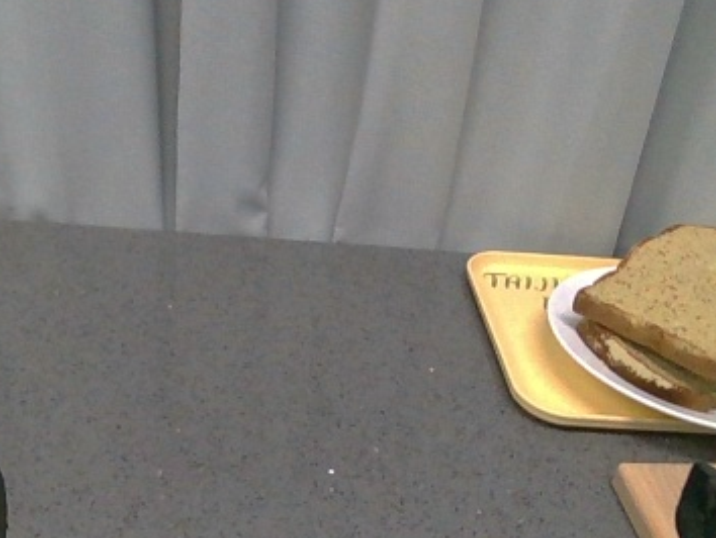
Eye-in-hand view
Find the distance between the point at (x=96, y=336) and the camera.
0.575 m
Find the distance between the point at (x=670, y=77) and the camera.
0.709 m
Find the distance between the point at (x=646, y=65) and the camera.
0.676 m
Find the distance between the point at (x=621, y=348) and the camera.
0.558 m
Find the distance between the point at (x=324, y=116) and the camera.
0.690 m
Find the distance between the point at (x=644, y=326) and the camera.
0.552 m
